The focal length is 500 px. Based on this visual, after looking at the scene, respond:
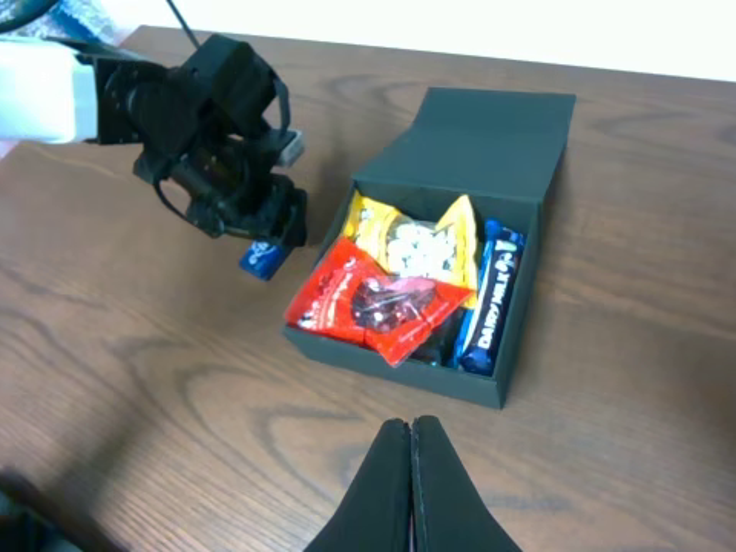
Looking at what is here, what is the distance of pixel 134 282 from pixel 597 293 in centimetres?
54.9

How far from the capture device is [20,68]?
0.298 metres

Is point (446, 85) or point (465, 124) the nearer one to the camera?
point (465, 124)

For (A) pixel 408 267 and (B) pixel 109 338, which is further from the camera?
(B) pixel 109 338

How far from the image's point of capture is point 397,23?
2.441ft

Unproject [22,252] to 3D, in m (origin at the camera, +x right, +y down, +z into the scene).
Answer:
(-0.493, -0.034, 0.744)

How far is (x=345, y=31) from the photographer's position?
80.3 centimetres

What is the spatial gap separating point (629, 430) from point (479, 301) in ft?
0.549

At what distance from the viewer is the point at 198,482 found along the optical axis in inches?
19.24

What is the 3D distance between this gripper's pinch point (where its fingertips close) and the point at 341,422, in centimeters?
40.1

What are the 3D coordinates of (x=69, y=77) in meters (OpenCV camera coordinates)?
(-0.182, -0.122, 0.315)

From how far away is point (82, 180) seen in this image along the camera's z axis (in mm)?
795

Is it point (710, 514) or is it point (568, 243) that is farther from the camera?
point (568, 243)

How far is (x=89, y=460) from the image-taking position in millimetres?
534

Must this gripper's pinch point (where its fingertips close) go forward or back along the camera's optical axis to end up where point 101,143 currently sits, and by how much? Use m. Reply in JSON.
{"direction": "forward", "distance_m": 0.252}

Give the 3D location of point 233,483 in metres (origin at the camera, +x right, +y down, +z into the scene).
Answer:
(-0.125, 0.196, 0.479)

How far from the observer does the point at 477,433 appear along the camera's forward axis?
17.32 inches

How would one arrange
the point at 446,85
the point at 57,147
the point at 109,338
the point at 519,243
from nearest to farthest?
1. the point at 519,243
2. the point at 109,338
3. the point at 446,85
4. the point at 57,147

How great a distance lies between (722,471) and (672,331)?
122 mm

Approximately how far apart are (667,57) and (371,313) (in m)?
0.497

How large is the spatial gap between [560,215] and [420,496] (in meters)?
0.516

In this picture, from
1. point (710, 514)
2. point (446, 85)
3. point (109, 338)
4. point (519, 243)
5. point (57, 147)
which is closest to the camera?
point (710, 514)

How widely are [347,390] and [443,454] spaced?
431 mm

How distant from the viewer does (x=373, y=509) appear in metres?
0.061

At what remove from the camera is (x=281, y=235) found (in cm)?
50.9

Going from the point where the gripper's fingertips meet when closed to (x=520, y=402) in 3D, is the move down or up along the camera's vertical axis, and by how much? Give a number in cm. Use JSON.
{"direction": "down", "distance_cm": 8.0}

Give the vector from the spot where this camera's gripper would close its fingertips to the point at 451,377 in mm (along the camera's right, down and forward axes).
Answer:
(62, 49, 309)
